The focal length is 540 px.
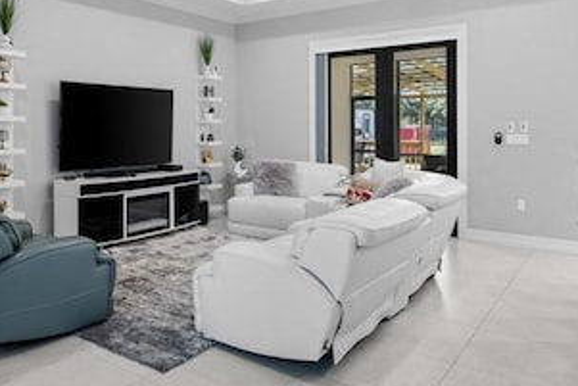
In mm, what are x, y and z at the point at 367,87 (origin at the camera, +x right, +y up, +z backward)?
(977, 1390, -7016)

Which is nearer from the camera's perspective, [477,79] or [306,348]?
[306,348]

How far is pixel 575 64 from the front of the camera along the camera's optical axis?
18.3 ft

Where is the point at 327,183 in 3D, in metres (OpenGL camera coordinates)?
(0.38, 0.13, -6.03)

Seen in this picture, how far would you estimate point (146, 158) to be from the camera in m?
6.04

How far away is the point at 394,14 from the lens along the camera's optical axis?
21.4 feet

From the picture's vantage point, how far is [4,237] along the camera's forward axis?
2744 millimetres

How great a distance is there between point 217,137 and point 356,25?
2.42 metres

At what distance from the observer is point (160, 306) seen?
3.71 meters

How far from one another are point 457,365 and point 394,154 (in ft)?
13.3

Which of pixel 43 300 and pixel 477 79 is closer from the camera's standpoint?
pixel 43 300

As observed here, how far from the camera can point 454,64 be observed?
628 centimetres

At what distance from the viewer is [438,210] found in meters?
3.90

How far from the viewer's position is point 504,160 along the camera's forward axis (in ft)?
19.8

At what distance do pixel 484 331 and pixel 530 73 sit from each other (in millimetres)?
3293

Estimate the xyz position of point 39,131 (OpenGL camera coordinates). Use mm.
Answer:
(-2493, 610, -4998)

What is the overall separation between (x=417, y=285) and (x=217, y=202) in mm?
4049

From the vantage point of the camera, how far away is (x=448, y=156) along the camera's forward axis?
6511 millimetres

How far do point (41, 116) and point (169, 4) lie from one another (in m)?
2.39

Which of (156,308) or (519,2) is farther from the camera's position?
(519,2)

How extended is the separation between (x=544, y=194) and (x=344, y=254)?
3947 millimetres

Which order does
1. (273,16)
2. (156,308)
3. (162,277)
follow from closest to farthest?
(156,308) < (162,277) < (273,16)

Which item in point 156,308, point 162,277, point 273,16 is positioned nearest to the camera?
point 156,308
